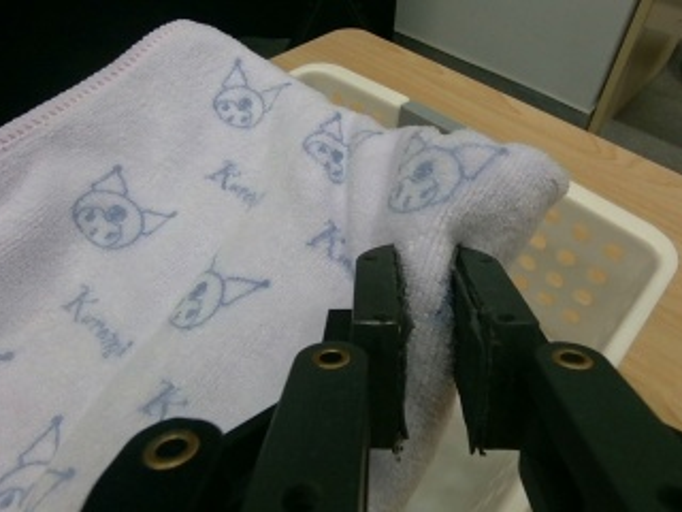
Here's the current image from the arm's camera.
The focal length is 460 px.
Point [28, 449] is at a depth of 10.5 centimetres.
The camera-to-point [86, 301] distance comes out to 12.8 centimetres.
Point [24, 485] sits 10.1 centimetres from the camera.
